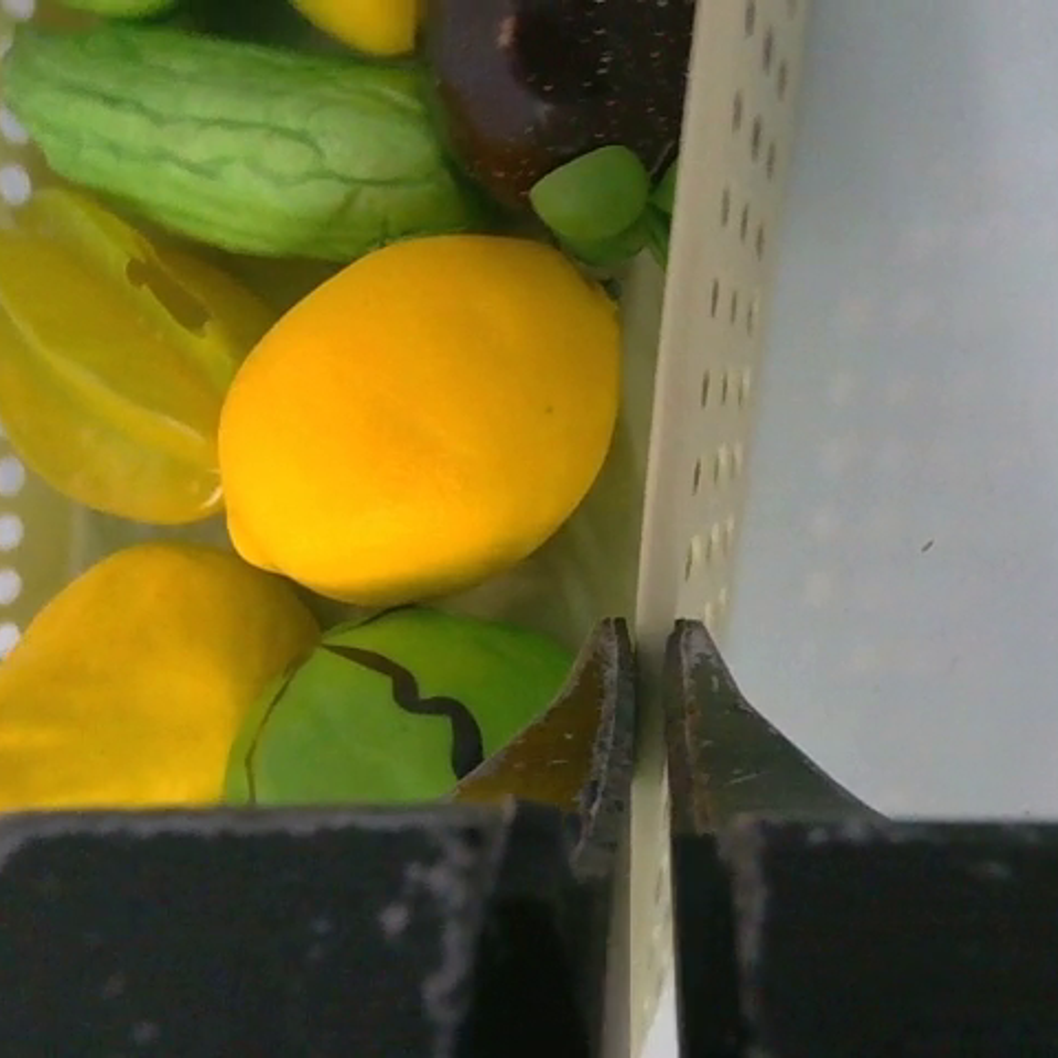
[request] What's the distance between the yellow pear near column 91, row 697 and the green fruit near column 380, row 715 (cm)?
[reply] 6.8 cm
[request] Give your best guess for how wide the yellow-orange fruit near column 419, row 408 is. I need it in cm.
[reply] 7.5 cm
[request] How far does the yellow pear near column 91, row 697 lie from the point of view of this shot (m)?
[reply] 0.192 m
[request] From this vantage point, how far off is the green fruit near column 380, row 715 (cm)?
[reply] 17.2 cm
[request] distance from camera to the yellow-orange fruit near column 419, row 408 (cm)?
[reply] 16.9 cm
